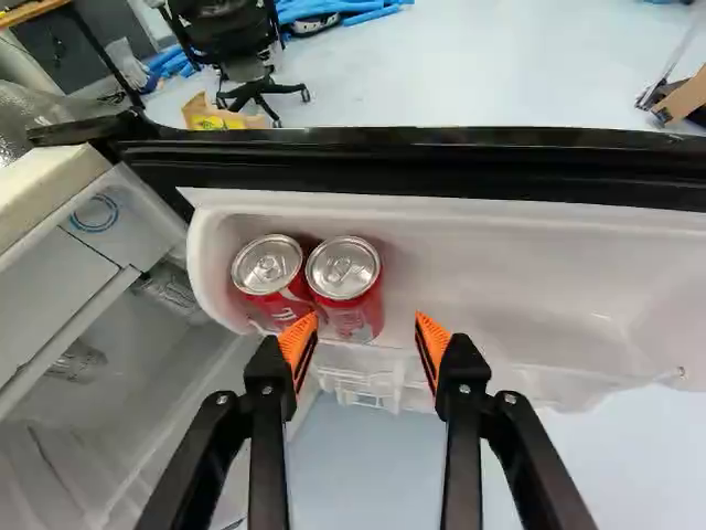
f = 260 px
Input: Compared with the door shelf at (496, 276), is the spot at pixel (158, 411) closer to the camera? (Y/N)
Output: N
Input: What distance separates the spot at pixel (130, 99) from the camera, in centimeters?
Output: Close to 200 centimeters.
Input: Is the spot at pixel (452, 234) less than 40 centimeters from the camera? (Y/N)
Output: Y
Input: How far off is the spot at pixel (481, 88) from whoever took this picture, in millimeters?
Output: 1650 millimeters, roughly.
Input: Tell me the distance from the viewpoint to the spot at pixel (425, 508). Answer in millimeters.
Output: 627 millimeters from the camera.
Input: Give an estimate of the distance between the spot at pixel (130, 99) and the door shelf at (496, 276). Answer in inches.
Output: That's roughly 117 inches.
